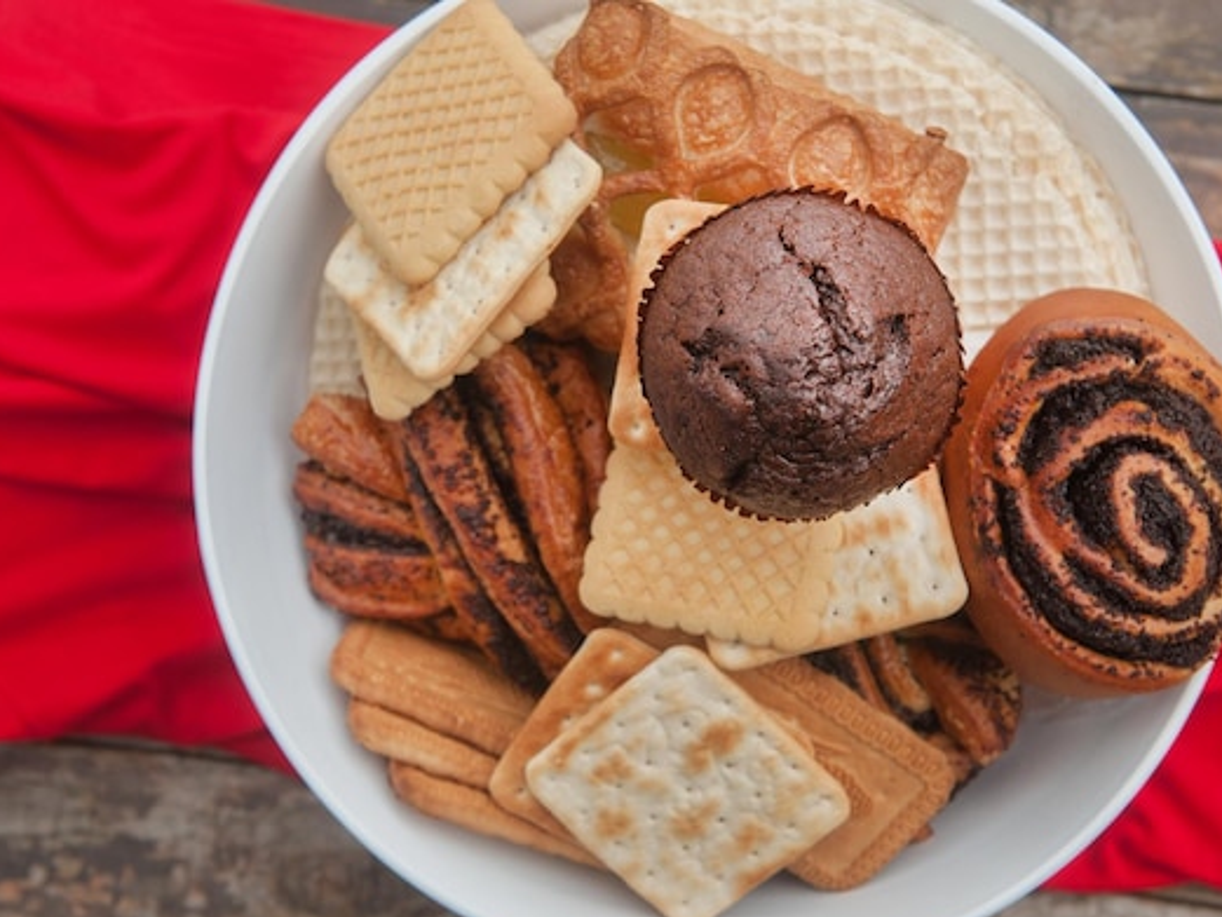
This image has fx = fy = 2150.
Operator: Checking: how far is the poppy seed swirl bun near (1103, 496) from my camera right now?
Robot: The depth is 48.8cm.
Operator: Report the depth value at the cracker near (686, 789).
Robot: 52.4cm from the camera.
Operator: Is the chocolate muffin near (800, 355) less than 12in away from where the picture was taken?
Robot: No.
